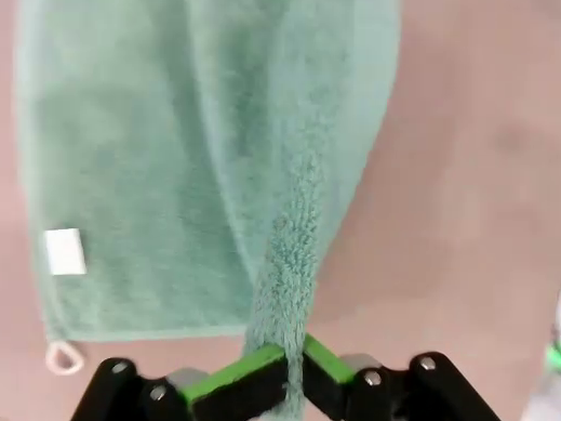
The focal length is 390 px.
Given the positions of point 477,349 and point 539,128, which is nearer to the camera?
point 539,128

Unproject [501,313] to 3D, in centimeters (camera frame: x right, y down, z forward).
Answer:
(17.5, 8.0, 27.0)

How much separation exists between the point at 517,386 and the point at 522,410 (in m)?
0.04

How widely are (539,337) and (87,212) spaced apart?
37.5 centimetres

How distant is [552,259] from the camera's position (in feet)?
0.88

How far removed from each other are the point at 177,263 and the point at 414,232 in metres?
0.16

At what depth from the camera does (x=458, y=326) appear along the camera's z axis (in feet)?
0.89

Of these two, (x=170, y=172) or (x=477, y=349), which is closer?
(x=170, y=172)

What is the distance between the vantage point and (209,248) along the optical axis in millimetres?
253

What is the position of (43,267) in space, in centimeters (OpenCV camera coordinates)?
(-17.4, 4.0, 24.9)

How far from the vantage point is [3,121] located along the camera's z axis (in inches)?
9.23

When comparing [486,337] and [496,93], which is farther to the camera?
[486,337]

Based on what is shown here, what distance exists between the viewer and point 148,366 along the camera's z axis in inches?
10.33

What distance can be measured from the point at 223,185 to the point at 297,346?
0.14 m

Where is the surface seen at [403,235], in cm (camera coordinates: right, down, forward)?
(8.4, 1.7, 25.8)

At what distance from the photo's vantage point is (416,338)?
0.27m

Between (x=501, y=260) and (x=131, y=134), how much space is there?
0.28 m

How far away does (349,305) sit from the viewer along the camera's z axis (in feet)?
0.86

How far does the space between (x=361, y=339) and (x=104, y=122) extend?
233 millimetres

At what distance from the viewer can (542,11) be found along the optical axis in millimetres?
241

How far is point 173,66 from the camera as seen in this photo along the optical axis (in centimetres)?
23.7
